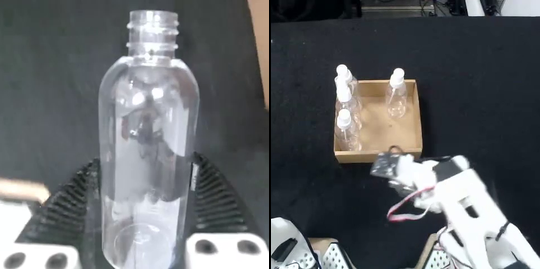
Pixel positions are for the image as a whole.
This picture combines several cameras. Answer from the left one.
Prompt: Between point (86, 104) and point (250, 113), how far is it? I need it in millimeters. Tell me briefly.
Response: Taking depth into account, point (250, 113) and point (86, 104) are 90 millimeters apart.

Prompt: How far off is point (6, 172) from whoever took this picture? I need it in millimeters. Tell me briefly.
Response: The camera sees point (6, 172) at a depth of 157 millimeters.

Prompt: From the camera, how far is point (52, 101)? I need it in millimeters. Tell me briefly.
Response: From the viewpoint of this photo, point (52, 101) is 137 millimeters away.

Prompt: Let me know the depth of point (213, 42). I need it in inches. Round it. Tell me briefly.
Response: The estimated depth of point (213, 42) from the camera is 5 inches.

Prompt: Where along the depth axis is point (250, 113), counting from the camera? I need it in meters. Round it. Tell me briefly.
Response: Point (250, 113) sits 0.14 meters from the camera.

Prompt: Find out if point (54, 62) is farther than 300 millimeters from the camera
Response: No.

